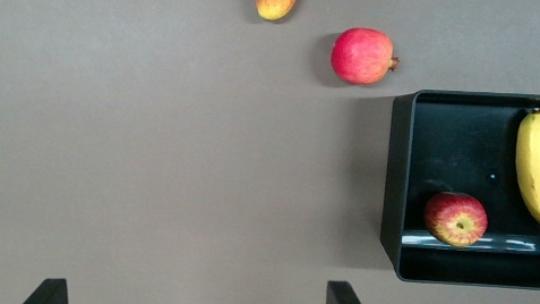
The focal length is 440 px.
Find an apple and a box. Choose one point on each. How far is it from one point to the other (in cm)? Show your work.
Apple: pixel (455, 218), depth ≈ 57.6 cm
Box: pixel (453, 138), depth ≈ 62.6 cm
Difference across the image ≈ 10.7 cm
Depth difference = 62.6 - 57.6 = 5.0 cm
Straight-line distance = √(difference across the image² + depth difference²) = √(10.7² + 5.0²) = 11.8 cm
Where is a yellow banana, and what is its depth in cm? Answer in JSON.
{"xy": [533, 150], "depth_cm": 58.4}
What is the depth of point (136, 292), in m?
0.682
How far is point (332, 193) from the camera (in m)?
0.647
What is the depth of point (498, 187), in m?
0.631
